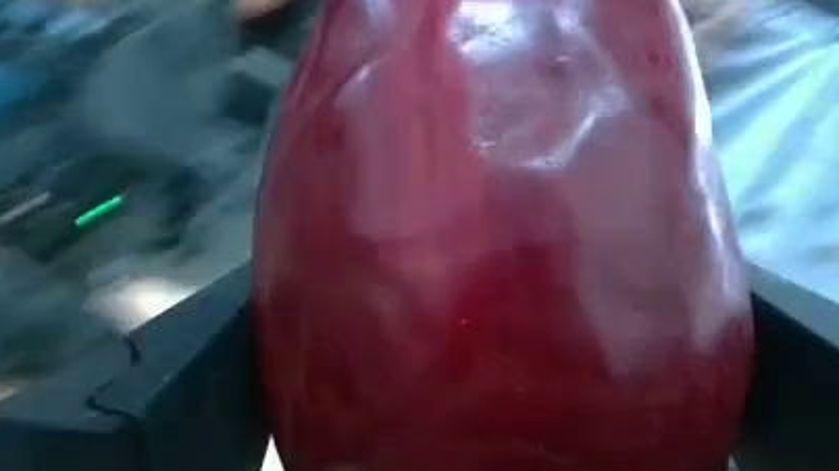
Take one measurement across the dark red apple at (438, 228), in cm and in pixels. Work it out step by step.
Actual size ≈ 5.6 cm
Opposite edges: (255, 242), (726, 208)
Apparent size = √((726 - 255)² + (242 - 208)²) = 472 px
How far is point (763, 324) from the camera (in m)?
0.082
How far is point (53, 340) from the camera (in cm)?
35.3
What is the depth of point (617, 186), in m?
0.072
